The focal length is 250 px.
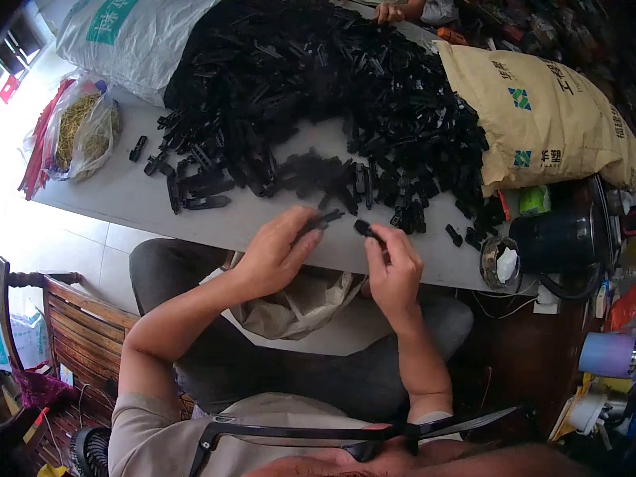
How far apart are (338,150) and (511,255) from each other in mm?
426

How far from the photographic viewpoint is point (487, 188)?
1.374 feet

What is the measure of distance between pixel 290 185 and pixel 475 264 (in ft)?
1.333

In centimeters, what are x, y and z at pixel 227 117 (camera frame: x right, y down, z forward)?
(-14.4, -19.3, 33.6)

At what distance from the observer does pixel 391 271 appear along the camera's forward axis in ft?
1.032

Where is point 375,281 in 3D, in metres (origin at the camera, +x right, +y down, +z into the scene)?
(0.078, 0.057, 0.322)

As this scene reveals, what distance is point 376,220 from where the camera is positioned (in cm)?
40.3

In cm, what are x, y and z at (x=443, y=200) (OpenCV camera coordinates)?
(24.8, -7.5, 43.7)

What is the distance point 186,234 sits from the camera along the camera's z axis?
34.2cm

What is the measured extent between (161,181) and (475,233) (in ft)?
2.025

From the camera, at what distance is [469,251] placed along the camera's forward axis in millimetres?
440

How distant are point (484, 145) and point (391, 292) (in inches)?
14.14

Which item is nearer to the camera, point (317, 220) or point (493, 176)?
point (317, 220)

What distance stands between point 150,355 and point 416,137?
581 mm

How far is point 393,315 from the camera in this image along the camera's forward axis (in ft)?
1.099

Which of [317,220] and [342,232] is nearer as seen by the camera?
[317,220]

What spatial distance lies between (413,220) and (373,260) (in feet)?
0.450

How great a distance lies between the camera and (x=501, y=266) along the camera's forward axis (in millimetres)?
407

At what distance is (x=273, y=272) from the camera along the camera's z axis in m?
0.284

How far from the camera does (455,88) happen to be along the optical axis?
39.1 cm
